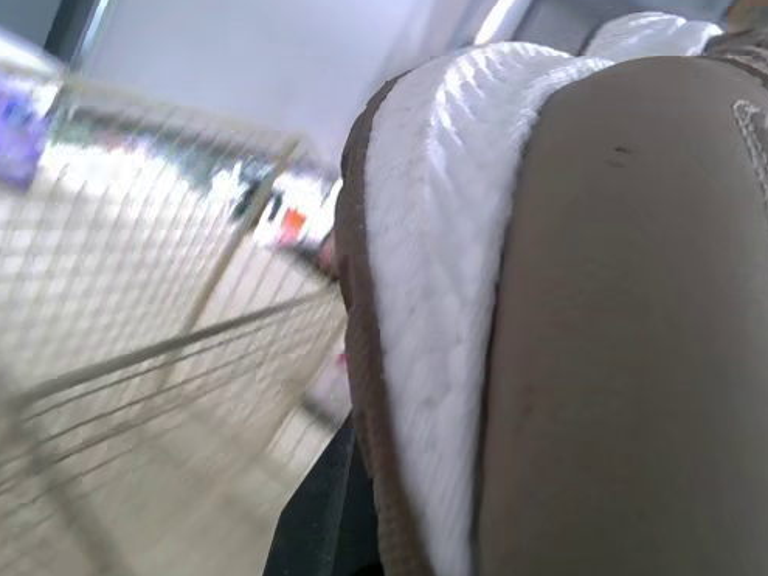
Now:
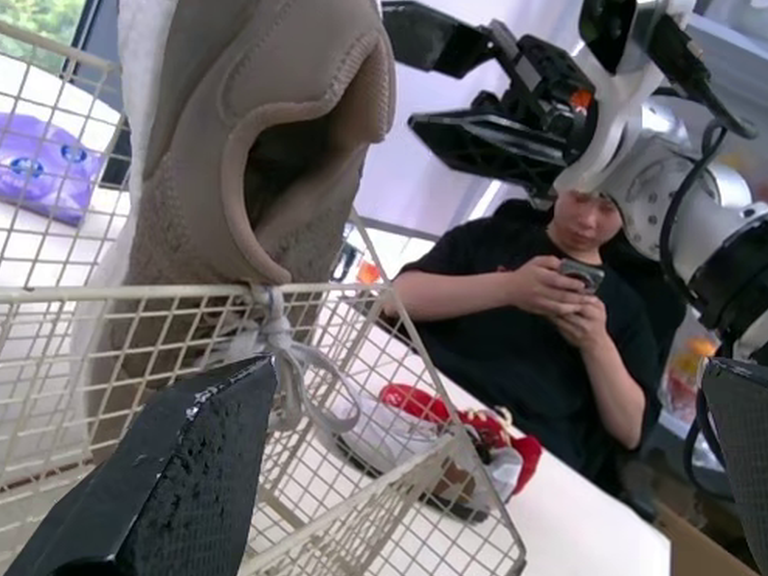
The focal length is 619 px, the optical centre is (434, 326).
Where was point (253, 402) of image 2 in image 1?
on the gripper
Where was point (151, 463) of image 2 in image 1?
on the gripper
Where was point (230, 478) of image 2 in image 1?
on the gripper
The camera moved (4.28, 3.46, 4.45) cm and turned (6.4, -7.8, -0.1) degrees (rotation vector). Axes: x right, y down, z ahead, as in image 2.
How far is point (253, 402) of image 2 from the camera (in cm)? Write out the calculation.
Same point in image 1: it moves with the camera, so can't triangulate
Estimated depth ≈ 9.1 cm
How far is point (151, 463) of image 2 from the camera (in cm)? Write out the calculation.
Same point in image 1: it moves with the camera, so can't triangulate
Estimated depth ≈ 6.3 cm
